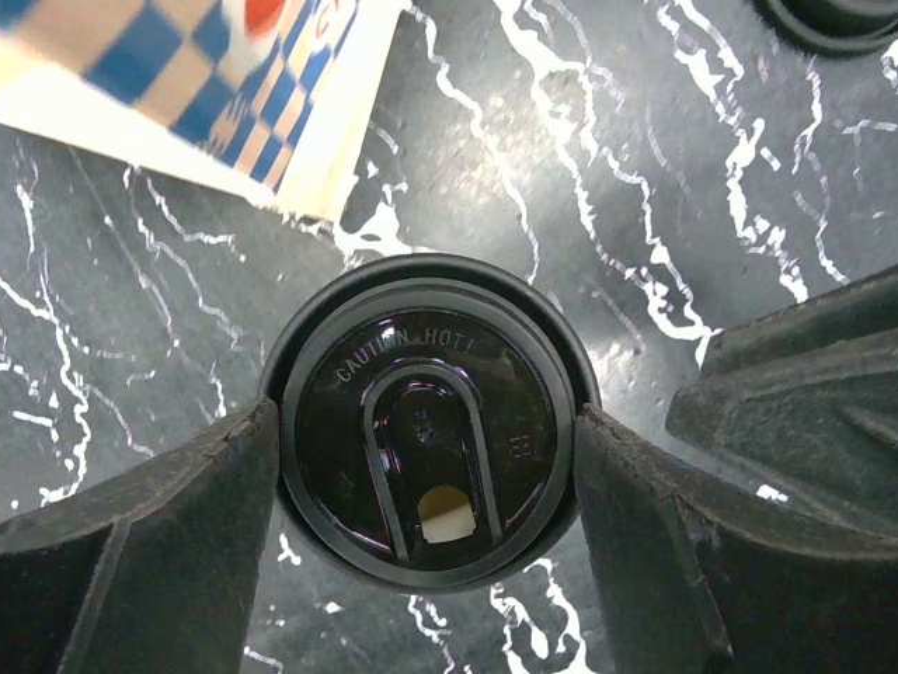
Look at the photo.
<question>is the black lid at <431, 379> thinner than 0.2 metres across
Write 1 for yes and 0 for no.</question>
<answer>1</answer>
<question>Report the depth value at the black lid at <431, 379>. Give it in m. Round it.</question>
<answer>Maybe 0.14 metres.</answer>
